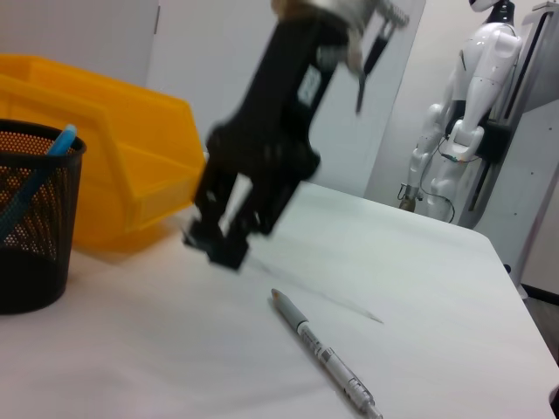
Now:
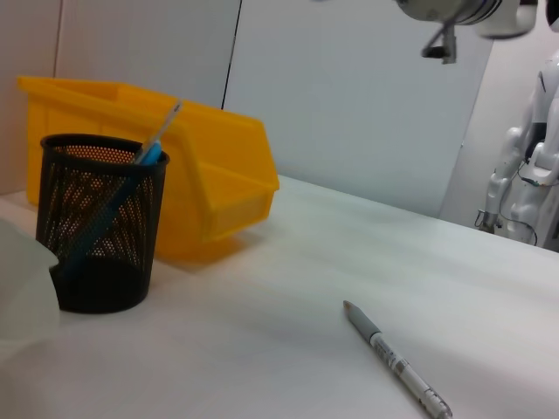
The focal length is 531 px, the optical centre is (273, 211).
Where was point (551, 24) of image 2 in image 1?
[472, 4]
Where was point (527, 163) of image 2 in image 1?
[446, 139]
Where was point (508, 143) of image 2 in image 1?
[430, 119]
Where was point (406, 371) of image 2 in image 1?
[331, 360]
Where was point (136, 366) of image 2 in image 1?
[53, 371]
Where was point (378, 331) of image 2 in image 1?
[305, 320]
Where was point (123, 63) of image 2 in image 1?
[36, 33]
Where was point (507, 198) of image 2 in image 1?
[428, 172]
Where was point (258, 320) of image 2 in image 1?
[185, 313]
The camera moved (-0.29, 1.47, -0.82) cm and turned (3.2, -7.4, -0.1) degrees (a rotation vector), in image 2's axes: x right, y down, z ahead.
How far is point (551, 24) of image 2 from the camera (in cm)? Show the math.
In image 1: (472, 4)
Lens distortion: small
Corrected for the turn = (472, 4) rotated by (-3.2, 7.4, 0.1) degrees = (550, 27)
Disparity in y = 27 - 24 = 3 px, too small to triangulate
Estimated depth: about 183.7 cm
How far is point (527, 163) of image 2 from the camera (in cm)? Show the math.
In image 1: (446, 139)
Lens distortion: small
Corrected for the turn = (446, 139) rotated by (-3.2, 7.4, 0.1) degrees = (524, 166)
Disparity in x = 524 - 527 = -3 px, too small to triangulate
Estimated depth: about 185.3 cm
